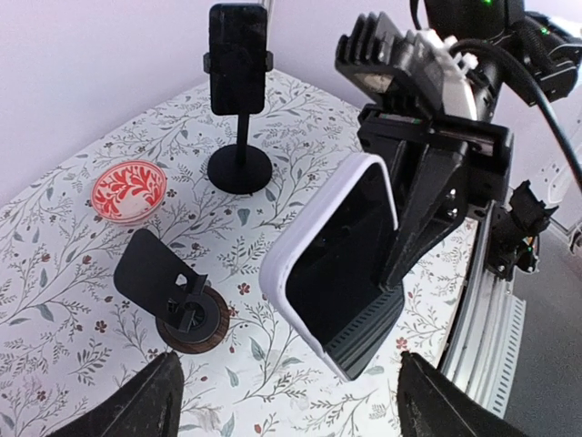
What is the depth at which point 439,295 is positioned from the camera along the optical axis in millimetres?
436

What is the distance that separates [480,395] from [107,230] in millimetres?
603

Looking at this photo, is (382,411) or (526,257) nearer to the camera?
(382,411)

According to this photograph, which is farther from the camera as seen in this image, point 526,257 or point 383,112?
point 526,257

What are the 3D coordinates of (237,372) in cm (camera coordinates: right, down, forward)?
(-5.9, 18.6, 32.9)

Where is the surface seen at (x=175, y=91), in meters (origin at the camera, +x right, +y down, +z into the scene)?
(-0.268, -0.294, 0.671)

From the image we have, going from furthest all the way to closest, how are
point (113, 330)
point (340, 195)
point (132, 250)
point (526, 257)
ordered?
point (526, 257) > point (113, 330) > point (132, 250) > point (340, 195)

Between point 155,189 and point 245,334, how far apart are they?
0.25 metres

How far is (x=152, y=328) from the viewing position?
34.2 centimetres

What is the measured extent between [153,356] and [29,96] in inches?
17.89

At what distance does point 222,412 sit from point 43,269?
0.32 meters

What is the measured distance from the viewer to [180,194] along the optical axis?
478 millimetres

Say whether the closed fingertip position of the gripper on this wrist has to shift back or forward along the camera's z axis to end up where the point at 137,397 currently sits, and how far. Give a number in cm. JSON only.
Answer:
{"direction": "back", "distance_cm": 3.0}

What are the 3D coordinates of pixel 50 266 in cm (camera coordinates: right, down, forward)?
(-34.7, 7.6, 35.8)

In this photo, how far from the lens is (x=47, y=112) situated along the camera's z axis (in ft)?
1.35

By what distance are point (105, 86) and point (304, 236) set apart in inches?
23.21

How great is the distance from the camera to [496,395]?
1.102ft

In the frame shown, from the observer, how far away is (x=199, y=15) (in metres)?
0.58

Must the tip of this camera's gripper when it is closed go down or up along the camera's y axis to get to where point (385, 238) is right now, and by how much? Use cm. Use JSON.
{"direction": "up", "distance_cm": 4.0}

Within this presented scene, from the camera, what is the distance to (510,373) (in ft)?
1.18

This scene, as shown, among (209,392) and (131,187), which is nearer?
(209,392)

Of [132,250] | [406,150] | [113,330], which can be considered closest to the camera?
[406,150]

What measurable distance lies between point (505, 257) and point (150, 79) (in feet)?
2.64

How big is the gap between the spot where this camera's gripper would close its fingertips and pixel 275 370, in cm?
27.9

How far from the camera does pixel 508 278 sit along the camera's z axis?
18.44 inches

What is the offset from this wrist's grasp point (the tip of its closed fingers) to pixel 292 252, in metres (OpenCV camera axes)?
(0.001, -0.039, 0.007)

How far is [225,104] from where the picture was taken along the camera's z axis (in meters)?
0.38
